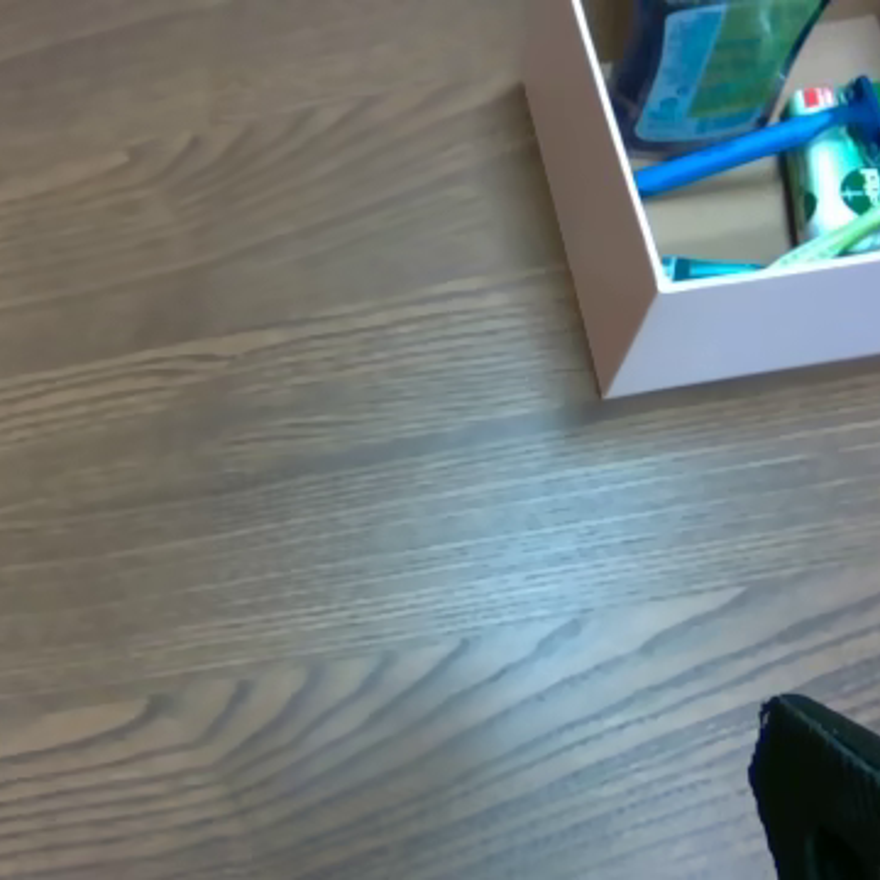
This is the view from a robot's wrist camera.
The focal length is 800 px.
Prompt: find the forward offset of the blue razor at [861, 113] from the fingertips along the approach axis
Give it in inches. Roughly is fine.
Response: That'd be 12 inches.

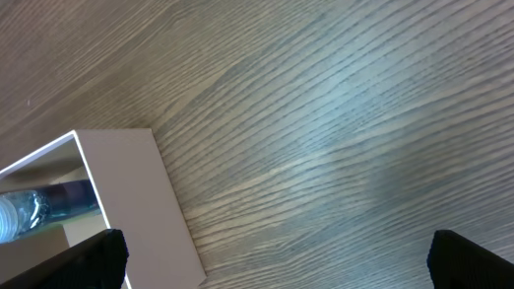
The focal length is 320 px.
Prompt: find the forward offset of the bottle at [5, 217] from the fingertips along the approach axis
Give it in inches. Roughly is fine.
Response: That'd be 6 inches.

